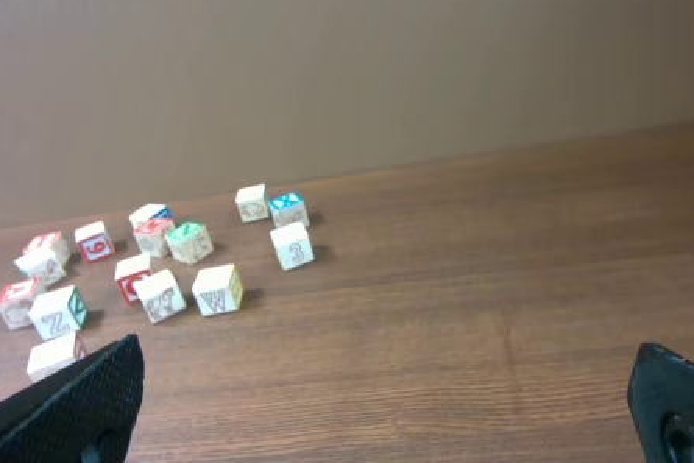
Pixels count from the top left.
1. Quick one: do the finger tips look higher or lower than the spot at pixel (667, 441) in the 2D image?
In the 2D image, the finger tips appear higher than the spot at pixel (667, 441).
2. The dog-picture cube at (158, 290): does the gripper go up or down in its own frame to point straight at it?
Shift down.
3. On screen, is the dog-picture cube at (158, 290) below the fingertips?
No.
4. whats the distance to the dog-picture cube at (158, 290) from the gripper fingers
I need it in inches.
14.9 inches from the fingertips.
